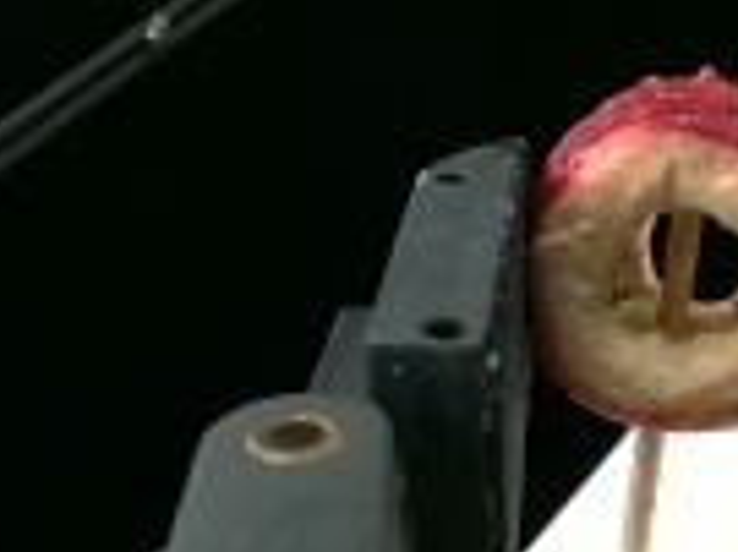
[request] Compare the depth of pixel (237, 489) and pixel (276, 385). Which is farther?
[reply] pixel (276, 385)
[request] What's the camera depth reading for pixel (423, 133)? Write numbers in words.
[reply] one hundred forty-two centimetres
[request] Tell me the distance from the viewpoint to pixel (139, 226). Write numbers in words.
[reply] one hundred thirty-one centimetres
